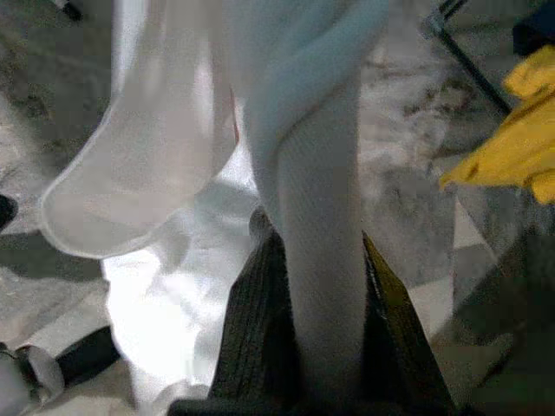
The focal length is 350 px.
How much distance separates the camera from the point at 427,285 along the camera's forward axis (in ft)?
2.777

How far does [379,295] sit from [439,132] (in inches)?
40.86

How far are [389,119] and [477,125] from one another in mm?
292

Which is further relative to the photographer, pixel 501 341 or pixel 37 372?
pixel 501 341

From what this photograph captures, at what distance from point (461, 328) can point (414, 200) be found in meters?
0.323

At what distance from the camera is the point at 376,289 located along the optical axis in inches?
2.59

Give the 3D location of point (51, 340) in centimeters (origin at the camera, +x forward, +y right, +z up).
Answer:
(61.3, -39.6, -23.5)

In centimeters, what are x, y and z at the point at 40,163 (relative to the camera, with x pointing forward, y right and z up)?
(69.4, -47.2, 8.3)

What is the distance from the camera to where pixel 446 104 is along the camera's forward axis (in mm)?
1022

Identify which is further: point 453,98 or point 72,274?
point 453,98

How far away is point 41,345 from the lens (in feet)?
1.991

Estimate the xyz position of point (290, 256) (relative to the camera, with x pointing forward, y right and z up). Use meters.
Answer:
(0.060, 0.002, -0.009)

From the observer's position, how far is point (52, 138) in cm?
71.5

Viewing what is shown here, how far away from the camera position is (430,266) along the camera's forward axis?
860 millimetres

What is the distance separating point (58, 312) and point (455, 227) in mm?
903

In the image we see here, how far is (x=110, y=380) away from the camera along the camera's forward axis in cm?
62.5

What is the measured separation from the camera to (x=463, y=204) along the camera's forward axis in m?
0.934

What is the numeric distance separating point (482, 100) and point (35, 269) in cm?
122.3

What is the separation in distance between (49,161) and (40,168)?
0.071 feet

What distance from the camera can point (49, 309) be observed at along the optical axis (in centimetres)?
62.4

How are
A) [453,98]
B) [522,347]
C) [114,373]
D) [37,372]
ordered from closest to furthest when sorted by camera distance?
[37,372] → [114,373] → [522,347] → [453,98]

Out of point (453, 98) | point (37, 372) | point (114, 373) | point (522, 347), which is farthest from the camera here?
point (453, 98)

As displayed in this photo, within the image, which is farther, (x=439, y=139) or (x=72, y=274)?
(x=439, y=139)
